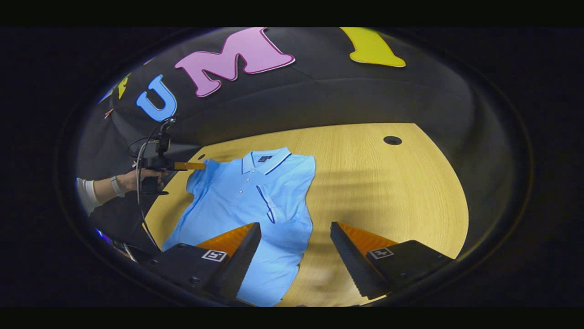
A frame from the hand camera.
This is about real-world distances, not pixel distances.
How far are the spot at pixel (x=205, y=246) and the spot at pixel (x=216, y=70) from each other? ~21.9 inches.
Let me know the depth of the spot at pixel (x=216, y=70). ~13.5 inches.
Which is more close to camera, the spot at pixel (x=305, y=197) or the spot at pixel (x=302, y=243)? The spot at pixel (x=302, y=243).
Not the pixel distance, the real one: how far is the spot at pixel (x=256, y=263) from the spot at pixel (x=305, y=197)? ~8.0 inches.
What depth would a depth sensor at the camera report for the spot at pixel (x=256, y=263)? ~9.0 inches.
Which sits closer to the camera, the spot at pixel (x=225, y=196) or the spot at pixel (x=205, y=246), in this frame? The spot at pixel (x=205, y=246).
